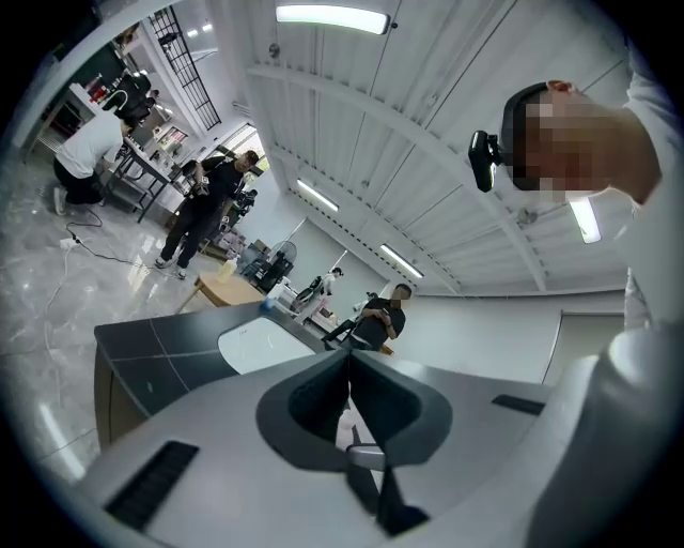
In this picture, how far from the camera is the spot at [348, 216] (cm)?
403.3
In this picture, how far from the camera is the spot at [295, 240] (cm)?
471.1
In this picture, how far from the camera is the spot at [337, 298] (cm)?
469.8
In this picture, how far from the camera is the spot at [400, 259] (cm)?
341.4
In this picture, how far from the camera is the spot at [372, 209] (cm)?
319.5
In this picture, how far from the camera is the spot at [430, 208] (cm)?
223.4
